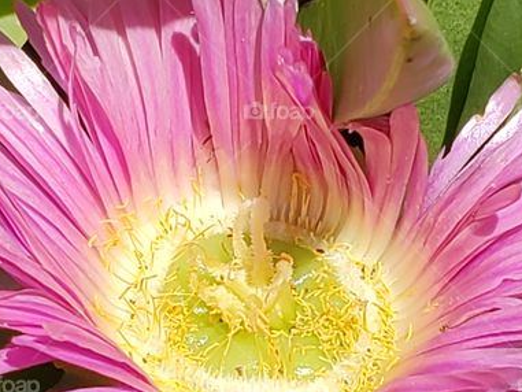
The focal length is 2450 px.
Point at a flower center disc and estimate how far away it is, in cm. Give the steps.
Location: (258, 322)
Edges: (125, 294), (391, 350)
Size in the image = √((391 − 125)² + (350 − 294)²) = 272 px
Physical size ≈ 3.2 cm
Distance from the camera = focal length × physical size ÷ size in the image = 2450 × 3.2 ÷ 272 = 28.8 cm
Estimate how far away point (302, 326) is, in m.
0.289
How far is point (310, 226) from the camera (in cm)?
28.2
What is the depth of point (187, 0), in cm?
25.8
